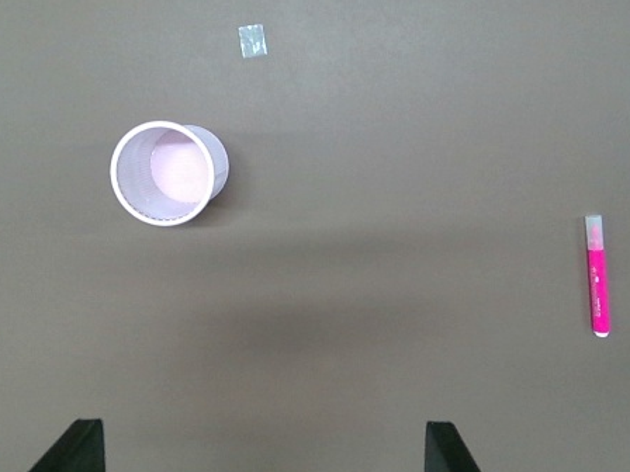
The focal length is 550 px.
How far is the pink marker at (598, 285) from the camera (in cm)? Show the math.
True span: about 13.5 cm
Endpoints: (593, 215), (602, 337)
Span in pixels = sqrt((602 - 593)^2 + (337 - 215)^2) = 122 px
Depth = focal length * true span / span in pixels = 550 * 13.5 / 122 = 60.9 cm
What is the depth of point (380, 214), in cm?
56.9
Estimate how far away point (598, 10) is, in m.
0.515
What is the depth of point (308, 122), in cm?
55.2
